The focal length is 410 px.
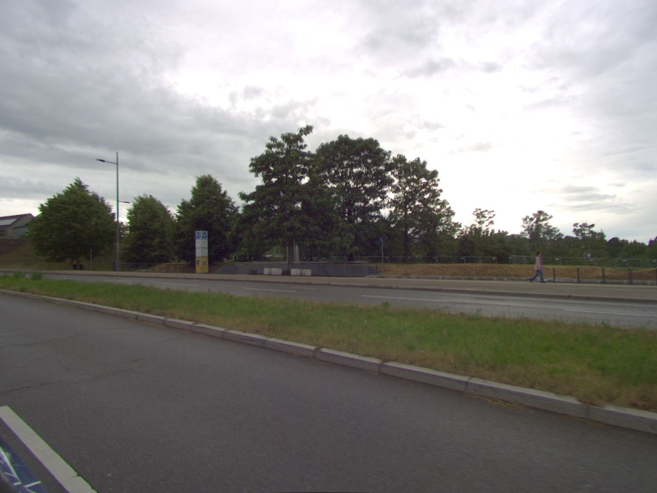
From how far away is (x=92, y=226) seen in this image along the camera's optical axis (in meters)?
41.2

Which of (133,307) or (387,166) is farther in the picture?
(387,166)

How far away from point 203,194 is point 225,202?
324cm

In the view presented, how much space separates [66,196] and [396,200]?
35971 mm

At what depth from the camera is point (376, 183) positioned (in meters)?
42.1

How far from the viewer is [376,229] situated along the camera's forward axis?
40.5 meters

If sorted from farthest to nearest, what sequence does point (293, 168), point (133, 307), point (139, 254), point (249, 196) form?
1. point (139, 254)
2. point (249, 196)
3. point (293, 168)
4. point (133, 307)

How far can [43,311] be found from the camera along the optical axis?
10.8m

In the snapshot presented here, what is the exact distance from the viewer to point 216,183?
40.1 m

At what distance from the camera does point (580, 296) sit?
13.1 meters

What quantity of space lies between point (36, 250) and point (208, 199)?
19.5m

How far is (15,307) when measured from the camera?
11.8 metres

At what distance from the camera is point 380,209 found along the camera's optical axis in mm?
44303

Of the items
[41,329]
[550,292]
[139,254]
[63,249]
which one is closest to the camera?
[41,329]

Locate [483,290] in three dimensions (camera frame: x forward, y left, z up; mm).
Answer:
(14889, -5618, -1541)

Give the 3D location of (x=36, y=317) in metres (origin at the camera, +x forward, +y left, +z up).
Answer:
(9.82, 7.05, -1.66)

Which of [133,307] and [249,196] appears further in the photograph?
[249,196]

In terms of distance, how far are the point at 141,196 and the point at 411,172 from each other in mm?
32154

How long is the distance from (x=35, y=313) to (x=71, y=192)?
128 ft

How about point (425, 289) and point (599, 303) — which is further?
point (425, 289)

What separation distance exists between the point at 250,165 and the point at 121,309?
22.4 meters

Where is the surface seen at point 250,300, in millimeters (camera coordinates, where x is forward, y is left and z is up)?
(10895, 2070, -1411)

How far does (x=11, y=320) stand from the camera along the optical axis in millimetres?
9254
